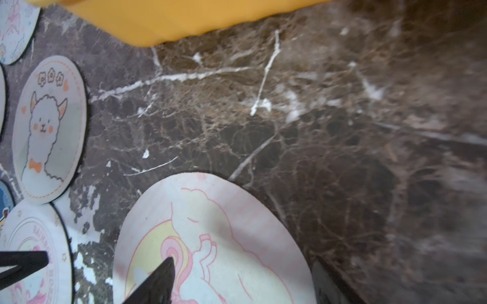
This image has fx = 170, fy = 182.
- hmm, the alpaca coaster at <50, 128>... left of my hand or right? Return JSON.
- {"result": "left"}
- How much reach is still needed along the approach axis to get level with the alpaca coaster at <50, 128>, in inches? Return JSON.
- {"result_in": 5.5}
